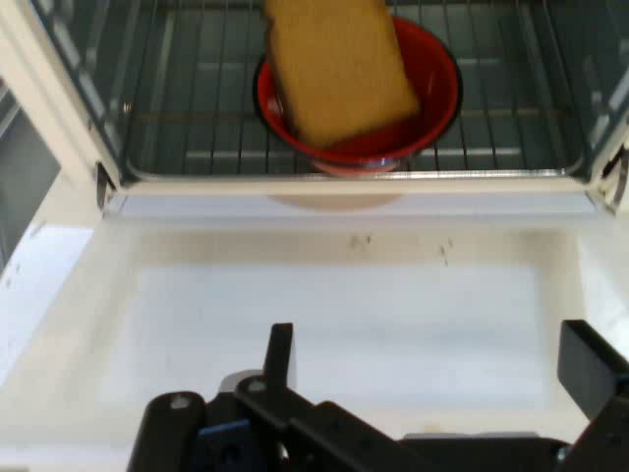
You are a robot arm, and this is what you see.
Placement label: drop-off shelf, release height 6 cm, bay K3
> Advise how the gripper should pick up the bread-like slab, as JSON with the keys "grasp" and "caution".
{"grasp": "pinch gently across its two long edges", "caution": "avoid squeezing hard, as it may be soft"}
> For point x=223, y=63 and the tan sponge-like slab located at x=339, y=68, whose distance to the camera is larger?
Point x=223, y=63
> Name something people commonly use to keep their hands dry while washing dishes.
Rubber gloves
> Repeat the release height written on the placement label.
6 cm
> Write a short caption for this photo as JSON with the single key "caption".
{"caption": "A gripper faces an open oven holding a bread-like slab in a red bowl"}
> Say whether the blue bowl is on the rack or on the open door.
On the rack, but the bowl is red.
